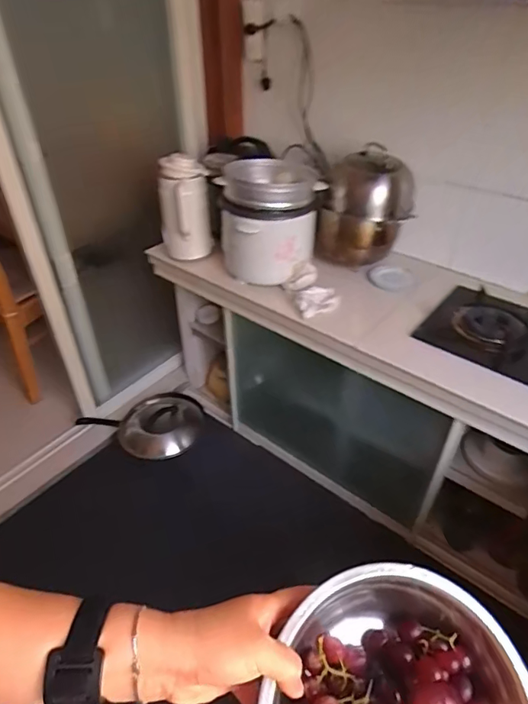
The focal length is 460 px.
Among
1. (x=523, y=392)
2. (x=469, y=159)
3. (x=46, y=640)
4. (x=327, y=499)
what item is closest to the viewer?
(x=46, y=640)

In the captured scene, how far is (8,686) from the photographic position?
292 millimetres

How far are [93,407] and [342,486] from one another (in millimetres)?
1003

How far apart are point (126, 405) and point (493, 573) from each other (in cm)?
143.5

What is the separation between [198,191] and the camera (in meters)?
1.326

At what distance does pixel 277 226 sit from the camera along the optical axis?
120.6 centimetres

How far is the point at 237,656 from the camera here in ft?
1.014

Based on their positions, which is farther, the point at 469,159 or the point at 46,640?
the point at 469,159

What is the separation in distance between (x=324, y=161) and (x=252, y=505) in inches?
49.96

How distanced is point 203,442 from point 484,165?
1.310 metres

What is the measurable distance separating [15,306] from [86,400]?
0.433 metres

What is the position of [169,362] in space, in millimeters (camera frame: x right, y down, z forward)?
(-406, 44, 1975)

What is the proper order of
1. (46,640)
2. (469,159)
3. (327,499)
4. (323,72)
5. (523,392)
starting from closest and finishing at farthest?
(46,640)
(523,392)
(323,72)
(469,159)
(327,499)

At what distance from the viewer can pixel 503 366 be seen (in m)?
1.080

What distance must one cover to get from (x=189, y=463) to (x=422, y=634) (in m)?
1.457

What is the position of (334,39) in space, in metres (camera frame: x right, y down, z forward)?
(0.166, -0.734, 1.077)

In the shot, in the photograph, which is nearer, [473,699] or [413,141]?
[473,699]

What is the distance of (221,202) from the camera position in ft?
4.081

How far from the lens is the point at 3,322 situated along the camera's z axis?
175.0 cm

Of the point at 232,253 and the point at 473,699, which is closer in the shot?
the point at 473,699

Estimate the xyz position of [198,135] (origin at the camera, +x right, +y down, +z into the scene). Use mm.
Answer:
(-220, -729, 1545)

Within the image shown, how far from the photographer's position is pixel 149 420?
5.670 feet

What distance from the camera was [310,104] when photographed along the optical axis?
1.297 metres
